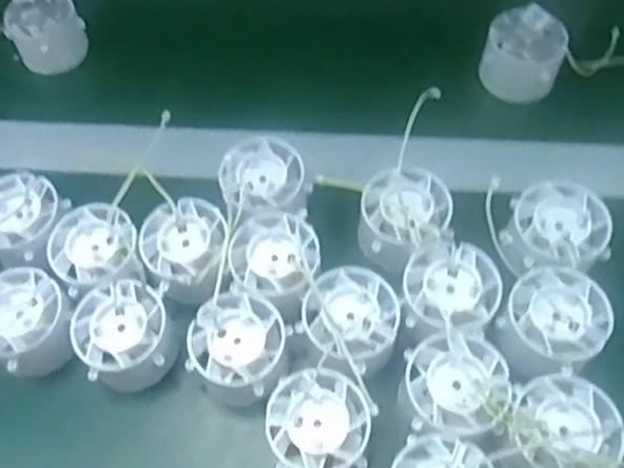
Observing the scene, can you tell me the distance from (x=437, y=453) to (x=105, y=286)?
18.7 cm

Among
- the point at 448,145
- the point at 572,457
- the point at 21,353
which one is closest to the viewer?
the point at 572,457

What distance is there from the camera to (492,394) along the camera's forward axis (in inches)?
12.73

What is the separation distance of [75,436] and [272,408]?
52.4 cm

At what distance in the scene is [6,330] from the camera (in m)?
0.345

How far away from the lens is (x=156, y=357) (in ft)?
1.116

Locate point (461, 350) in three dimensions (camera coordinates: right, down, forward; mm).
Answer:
(73, 57, 329)

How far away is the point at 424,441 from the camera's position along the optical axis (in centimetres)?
31.2

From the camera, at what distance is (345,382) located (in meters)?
0.328

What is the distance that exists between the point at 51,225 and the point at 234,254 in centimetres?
10.7

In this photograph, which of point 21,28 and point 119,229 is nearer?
point 119,229

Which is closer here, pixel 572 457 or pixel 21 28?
pixel 572 457

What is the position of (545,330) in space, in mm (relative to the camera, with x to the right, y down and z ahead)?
(115, 48, 336)

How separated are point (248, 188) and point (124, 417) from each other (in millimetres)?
480

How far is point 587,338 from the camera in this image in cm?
33.4

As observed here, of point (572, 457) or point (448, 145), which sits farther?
point (448, 145)

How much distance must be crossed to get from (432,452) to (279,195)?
0.520 ft

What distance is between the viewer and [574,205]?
37.1 centimetres

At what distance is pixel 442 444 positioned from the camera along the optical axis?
31.0cm

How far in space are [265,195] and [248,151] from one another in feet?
0.096

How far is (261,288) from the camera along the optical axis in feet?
1.179

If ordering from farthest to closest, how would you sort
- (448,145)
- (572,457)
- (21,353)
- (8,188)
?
(448,145)
(8,188)
(21,353)
(572,457)

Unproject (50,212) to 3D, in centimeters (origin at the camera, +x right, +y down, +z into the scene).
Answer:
(-15.0, -1.2, 37.6)
